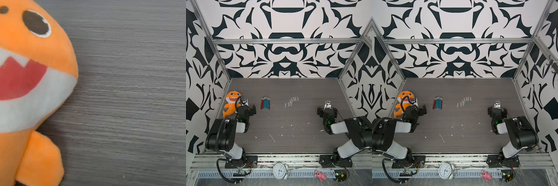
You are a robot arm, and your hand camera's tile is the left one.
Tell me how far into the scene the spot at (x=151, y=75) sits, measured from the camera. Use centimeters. 21.0 cm from the camera.
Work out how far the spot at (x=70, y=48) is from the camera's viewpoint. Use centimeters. Roughly 17.9 cm.
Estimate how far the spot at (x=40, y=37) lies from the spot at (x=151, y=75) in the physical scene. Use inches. Estimated: 4.6 in.
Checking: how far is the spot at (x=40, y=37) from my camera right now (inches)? Maybe 6.3 in.
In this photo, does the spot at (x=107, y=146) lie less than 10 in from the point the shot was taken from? yes
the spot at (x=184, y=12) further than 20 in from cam no
